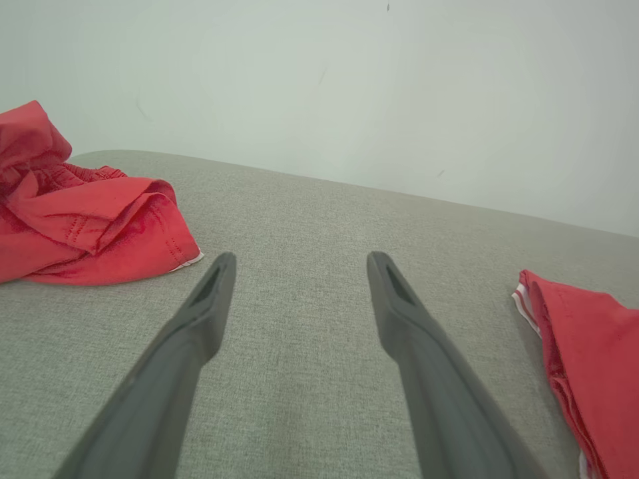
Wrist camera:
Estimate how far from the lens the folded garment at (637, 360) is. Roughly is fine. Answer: 23cm.
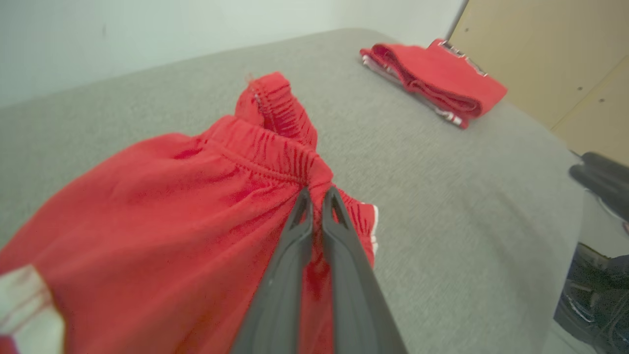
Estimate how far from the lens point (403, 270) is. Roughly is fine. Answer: 16cm.
